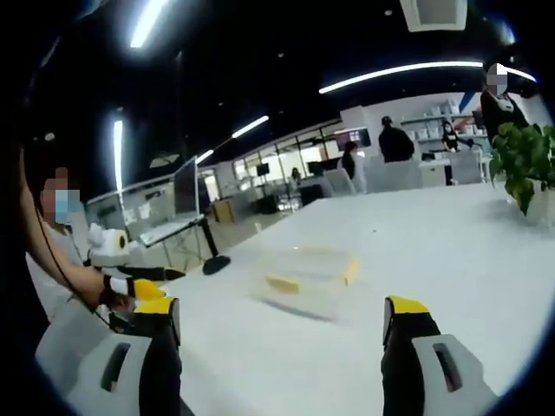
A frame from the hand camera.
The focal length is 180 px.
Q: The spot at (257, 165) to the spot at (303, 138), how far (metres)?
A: My estimate is 1.713 m.
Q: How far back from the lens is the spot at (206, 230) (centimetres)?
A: 86.4 cm from the camera.
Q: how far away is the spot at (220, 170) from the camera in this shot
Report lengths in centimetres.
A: 540.4 cm, roughly.
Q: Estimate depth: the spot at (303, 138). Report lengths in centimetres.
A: That's 536.7 cm.
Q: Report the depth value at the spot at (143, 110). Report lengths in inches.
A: Depth: 83.7 in.
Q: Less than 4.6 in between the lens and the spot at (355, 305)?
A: no
